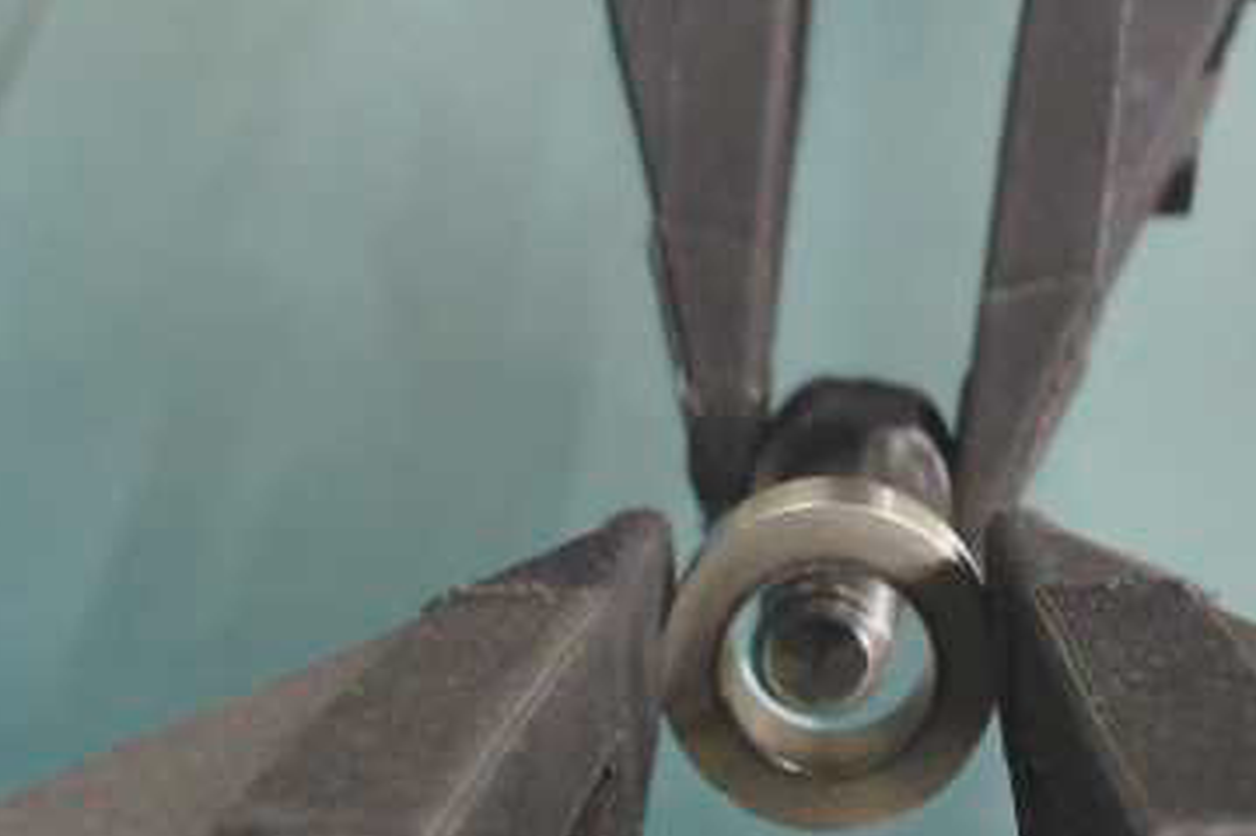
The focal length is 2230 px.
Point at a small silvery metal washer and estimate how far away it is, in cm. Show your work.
Position in the image: (795, 771)
Edges: (830, 480), (830, 827)
Size in the image = 827 - 480 = 347 px
Actual size ≈ 2.5 cm
Distance = focal length · actual size / size in the image = 2230 · 2.5 / 347 = 16.1 cm
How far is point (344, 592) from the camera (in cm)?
30.7
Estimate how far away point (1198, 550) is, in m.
0.334
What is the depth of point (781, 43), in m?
0.180
